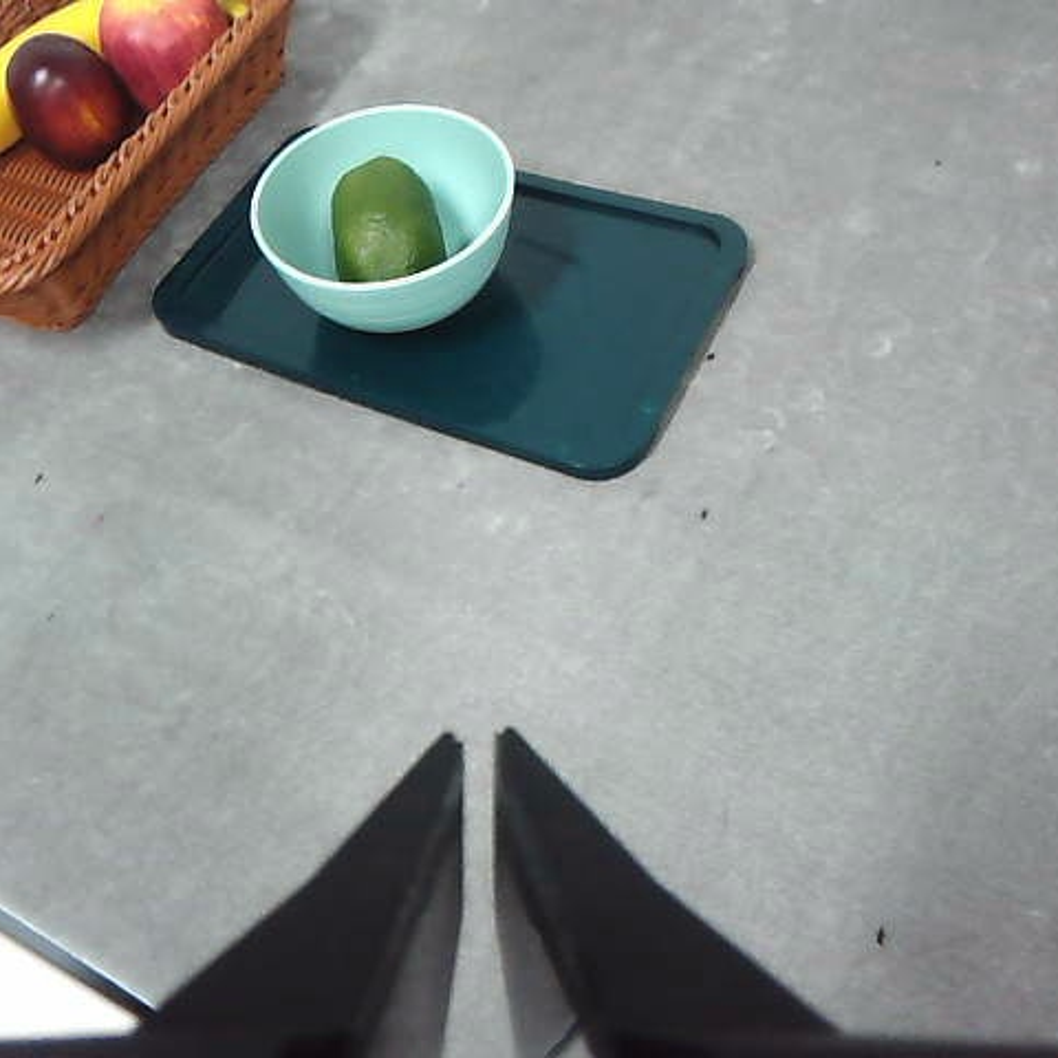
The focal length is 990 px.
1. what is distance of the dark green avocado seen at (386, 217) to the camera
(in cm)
44.0
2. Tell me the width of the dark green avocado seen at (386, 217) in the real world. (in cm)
4.8
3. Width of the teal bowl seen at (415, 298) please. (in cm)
11.4
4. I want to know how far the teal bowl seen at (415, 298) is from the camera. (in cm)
42.6
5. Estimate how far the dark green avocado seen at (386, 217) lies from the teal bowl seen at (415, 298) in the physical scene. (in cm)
4.3
